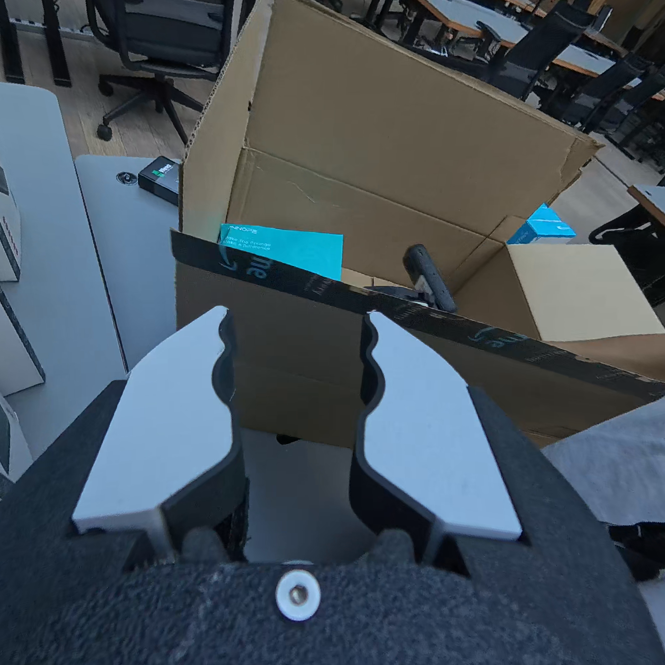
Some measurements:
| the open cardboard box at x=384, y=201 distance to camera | 0.447 m |
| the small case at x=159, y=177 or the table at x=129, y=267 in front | the table |
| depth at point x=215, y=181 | 0.292 m |
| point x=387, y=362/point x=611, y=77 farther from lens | point x=611, y=77 |
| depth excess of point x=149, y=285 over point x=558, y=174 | 0.103 m |
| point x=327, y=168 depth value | 0.416 m |
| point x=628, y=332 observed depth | 0.419 m |
